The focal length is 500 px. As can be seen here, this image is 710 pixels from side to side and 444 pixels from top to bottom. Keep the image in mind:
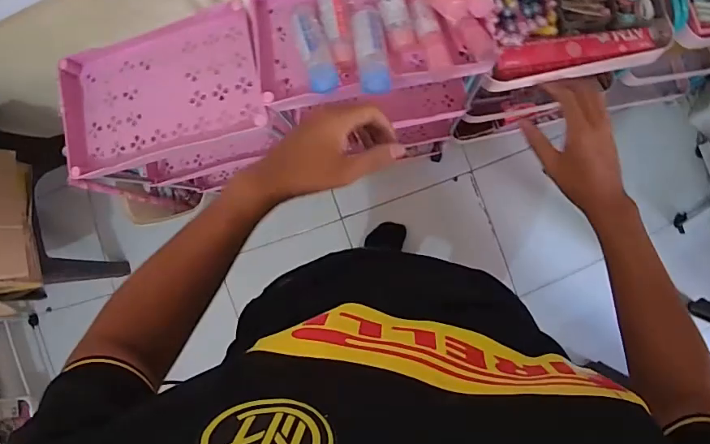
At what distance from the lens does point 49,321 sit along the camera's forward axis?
1.463m

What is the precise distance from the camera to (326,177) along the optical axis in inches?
18.72

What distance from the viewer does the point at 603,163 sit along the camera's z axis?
1.557 feet

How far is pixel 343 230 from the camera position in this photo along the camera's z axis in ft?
4.600

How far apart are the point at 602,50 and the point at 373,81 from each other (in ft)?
1.471

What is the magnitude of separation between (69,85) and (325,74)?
15.26 inches

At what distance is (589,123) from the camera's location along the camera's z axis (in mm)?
476

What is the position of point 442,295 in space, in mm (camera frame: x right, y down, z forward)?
(130, 113, 740)

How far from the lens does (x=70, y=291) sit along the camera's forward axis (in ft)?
4.982

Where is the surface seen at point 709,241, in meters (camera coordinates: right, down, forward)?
(1.124, 0.117, 1.312)

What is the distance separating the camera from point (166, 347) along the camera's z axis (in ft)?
1.314

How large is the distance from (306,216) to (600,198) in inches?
39.58

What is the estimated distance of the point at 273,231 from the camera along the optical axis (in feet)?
4.570

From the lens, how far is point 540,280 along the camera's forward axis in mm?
1388

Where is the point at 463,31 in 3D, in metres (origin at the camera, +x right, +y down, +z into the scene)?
(0.131, -0.226, 0.560)

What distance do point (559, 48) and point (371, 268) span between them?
466mm
